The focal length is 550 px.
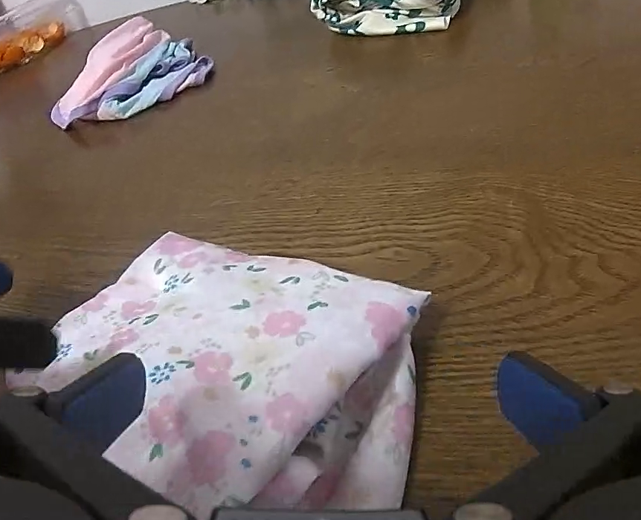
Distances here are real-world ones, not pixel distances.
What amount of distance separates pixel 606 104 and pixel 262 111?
25.4cm

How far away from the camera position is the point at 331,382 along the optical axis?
0.178m

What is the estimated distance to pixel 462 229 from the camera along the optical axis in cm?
26.9

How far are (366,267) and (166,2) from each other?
0.743 m

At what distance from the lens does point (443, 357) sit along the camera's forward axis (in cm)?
21.9

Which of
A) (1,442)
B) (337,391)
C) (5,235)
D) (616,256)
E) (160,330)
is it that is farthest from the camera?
(5,235)

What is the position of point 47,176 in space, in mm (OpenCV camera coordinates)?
(-240, -71, 443)

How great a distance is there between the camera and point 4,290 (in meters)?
0.259

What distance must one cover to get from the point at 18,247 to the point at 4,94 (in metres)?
0.493

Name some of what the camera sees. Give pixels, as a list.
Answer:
- pink floral garment [250, 372]

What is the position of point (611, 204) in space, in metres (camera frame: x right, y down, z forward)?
(0.147, -0.026, 0.252)

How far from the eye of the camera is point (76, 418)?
0.094 meters

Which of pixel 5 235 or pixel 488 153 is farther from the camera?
pixel 5 235

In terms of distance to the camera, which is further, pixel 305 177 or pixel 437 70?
pixel 437 70

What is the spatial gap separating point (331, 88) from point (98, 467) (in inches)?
15.24

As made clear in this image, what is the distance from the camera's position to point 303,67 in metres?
0.461

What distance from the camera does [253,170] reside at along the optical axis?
14.07 inches

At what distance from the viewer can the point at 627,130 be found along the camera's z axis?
0.290 metres
